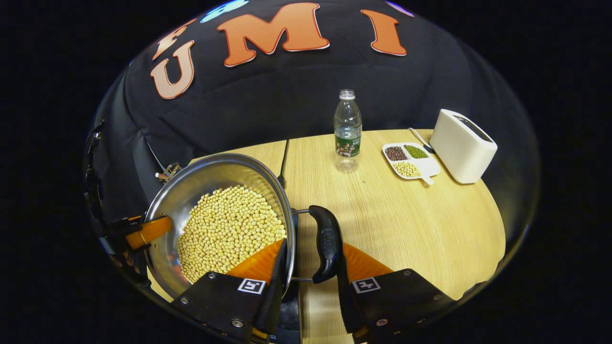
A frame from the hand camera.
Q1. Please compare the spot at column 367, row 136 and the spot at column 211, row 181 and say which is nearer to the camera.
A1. The spot at column 211, row 181.

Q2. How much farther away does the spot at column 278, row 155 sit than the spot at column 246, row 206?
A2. 251 millimeters.

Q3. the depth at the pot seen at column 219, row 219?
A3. 210 millimeters.

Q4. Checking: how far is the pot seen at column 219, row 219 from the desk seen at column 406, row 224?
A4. 318 millimeters.

